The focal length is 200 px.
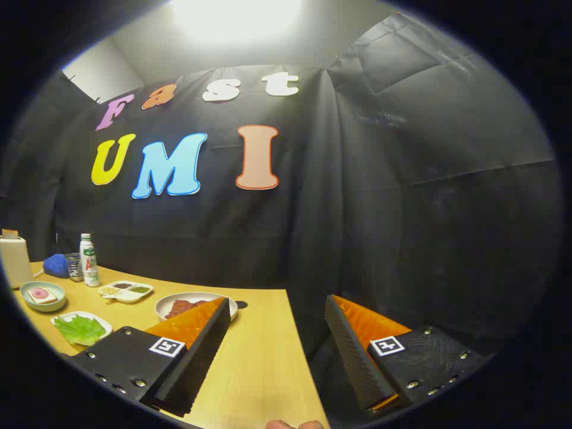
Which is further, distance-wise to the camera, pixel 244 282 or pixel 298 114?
pixel 298 114

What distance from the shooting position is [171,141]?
0.689 metres

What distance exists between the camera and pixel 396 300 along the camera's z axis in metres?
0.516

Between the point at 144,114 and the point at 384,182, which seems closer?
the point at 384,182

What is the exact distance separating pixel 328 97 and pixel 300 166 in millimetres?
453

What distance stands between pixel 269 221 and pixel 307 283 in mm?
293

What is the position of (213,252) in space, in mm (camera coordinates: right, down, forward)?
(-267, 157, 667)

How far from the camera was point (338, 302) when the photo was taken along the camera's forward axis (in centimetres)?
12.5

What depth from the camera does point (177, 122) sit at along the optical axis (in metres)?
0.706

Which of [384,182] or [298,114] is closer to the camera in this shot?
[384,182]

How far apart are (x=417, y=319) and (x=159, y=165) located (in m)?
1.158

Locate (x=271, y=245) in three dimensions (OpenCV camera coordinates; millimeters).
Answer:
(-51, 128, 700)

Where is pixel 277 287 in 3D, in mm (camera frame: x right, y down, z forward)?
(-29, 314, 686)

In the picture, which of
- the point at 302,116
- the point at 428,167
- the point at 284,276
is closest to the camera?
the point at 428,167

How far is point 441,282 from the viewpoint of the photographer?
1.338 ft

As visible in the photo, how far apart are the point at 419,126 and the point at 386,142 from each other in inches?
6.58

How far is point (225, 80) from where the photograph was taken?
77.2cm

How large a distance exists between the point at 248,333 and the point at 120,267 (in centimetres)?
71.4

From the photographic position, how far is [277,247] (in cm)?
70.2

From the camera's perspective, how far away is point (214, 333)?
0.300ft

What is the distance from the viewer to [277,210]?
71.5 cm

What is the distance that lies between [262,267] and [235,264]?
0.100 m

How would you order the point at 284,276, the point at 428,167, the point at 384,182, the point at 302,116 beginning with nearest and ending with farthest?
the point at 428,167, the point at 384,182, the point at 284,276, the point at 302,116
